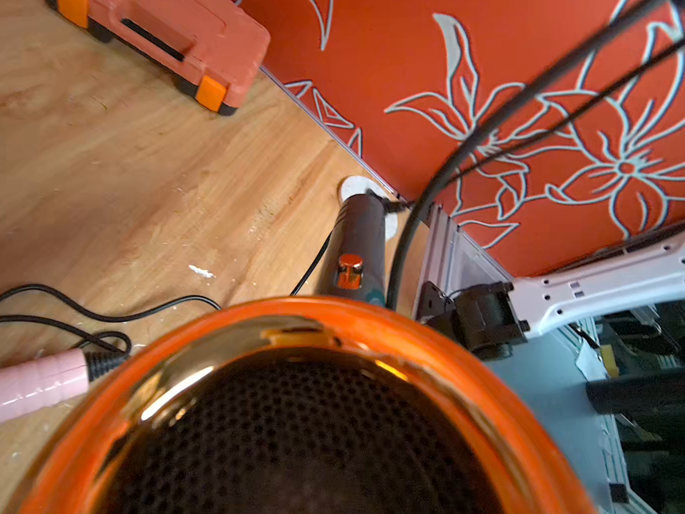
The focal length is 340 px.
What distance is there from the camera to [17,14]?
346 mm

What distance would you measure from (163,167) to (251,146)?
5.69 inches

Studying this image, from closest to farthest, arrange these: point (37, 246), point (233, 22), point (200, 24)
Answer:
point (37, 246) < point (200, 24) < point (233, 22)

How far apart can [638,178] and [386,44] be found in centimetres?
47.5

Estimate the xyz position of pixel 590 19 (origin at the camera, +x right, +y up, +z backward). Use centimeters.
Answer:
(34.3, 31.3, -50.6)

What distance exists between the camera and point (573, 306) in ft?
1.46

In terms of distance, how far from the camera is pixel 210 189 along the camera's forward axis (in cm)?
41.9

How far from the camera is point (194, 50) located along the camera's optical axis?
42.8 cm

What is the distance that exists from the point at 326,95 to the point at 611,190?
54.0 cm

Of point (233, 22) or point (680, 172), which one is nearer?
point (233, 22)

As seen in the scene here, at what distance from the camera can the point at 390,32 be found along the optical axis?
1.898ft

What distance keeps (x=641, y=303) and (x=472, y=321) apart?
174 mm

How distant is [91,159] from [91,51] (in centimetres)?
16.4

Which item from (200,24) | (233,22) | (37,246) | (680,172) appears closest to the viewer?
(37,246)

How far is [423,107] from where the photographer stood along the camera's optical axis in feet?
2.11

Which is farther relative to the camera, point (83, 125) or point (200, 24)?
point (200, 24)

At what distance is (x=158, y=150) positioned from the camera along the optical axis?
1.290ft

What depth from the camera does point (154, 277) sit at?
0.33 meters

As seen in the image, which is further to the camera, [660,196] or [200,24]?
[660,196]

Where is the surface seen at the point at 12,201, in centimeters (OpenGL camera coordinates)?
(-31.2, 4.9, -27.7)

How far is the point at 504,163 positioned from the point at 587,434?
0.52 m

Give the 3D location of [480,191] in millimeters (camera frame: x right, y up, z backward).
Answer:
(274, 126, -722)

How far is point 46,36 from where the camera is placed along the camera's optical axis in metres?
0.36
